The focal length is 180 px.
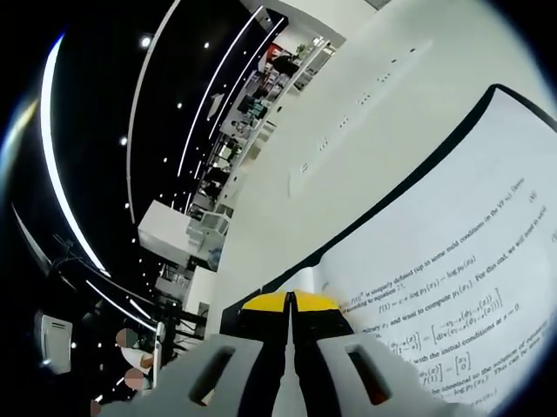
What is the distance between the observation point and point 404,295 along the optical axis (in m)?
0.061

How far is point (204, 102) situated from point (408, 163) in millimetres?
5519

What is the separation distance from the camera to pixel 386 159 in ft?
0.390

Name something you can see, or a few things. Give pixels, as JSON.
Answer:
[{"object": "printed page", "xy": [452, 287]}]

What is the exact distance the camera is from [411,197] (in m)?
0.079

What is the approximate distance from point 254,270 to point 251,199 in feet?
0.916

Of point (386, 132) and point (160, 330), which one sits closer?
point (386, 132)

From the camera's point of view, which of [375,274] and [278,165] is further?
[278,165]

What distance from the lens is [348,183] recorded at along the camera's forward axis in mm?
152

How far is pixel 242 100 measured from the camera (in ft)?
15.764

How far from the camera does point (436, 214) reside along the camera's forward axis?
0.206ft

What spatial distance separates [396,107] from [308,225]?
0.479 ft

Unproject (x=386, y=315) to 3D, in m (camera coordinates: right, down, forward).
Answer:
(0.045, 0.046, 0.063)

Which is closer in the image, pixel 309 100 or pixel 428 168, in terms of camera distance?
pixel 428 168

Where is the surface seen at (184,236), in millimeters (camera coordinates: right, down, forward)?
(-2347, 568, 3794)

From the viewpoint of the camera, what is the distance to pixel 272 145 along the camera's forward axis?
612 millimetres

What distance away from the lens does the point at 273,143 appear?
0.612 metres

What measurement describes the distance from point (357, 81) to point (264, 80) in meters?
4.838
